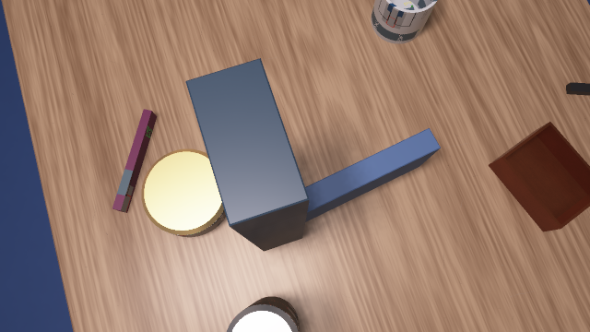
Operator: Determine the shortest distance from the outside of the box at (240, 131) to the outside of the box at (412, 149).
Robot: 5 millimeters
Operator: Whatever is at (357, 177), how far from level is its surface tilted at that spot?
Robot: 0°
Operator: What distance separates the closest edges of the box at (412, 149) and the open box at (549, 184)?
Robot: 73 millimeters
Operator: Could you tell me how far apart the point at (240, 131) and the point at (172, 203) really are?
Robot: 231 millimeters
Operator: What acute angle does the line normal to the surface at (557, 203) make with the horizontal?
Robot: 90°
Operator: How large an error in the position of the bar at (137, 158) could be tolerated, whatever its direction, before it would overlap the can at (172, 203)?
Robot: 18 millimeters
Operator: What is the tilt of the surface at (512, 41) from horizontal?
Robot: 0°
